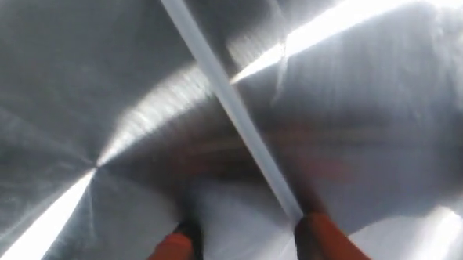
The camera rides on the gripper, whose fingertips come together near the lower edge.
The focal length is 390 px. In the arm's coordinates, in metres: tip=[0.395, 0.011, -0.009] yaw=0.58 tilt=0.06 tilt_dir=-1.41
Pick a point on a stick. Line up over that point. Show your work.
Stick: at (219, 89)
Where the gripper would land: (254, 247)
Error right in the picture ~ -0.011 m
Error up in the picture ~ 0.050 m
Picture right, in the arm's axes = (cos(yaw), sin(yaw)) = (cos(0.58), sin(0.58)) = (0.836, 0.548)
Picture up, in the arm's axes = (-sin(yaw), cos(yaw)) = (-0.548, 0.836)
Move = error right * picture right + error up * picture up = -0.011 * (0.836, 0.548) + 0.050 * (-0.548, 0.836) = (-0.037, 0.036) m
Target = tip + move = (0.395, 0.011) + (-0.037, 0.036) = (0.358, 0.047) m
Length of the move = sqrt((-0.037)**2 + 0.036**2) = 0.052 m
Lined up before the move (within 0.02 m)? 0.052 >= 0.02, so no
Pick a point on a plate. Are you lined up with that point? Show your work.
Plate: at (78, 66)
Where the gripper would land: (254, 247)
Error right in the picture ~ -0.047 m
Error up in the picture ~ 0.056 m
Picture right, in the arm's axes = (cos(yaw), sin(yaw)) = (cos(0.58), sin(0.58)) = (0.836, 0.548)
Picture up, in the arm's axes = (-sin(yaw), cos(yaw)) = (-0.548, 0.836)
Move = error right * picture right + error up * picture up = -0.047 * (0.836, 0.548) + 0.056 * (-0.548, 0.836) = (-0.070, 0.021) m
Target = tip + move = (0.395, 0.011) + (-0.070, 0.021) = (0.325, 0.032) m
Length of the move = sqrt((-0.070)**2 + 0.021**2) = 0.073 m
Lined up (within 0.02 m)? 0.073 >= 0.02, so no
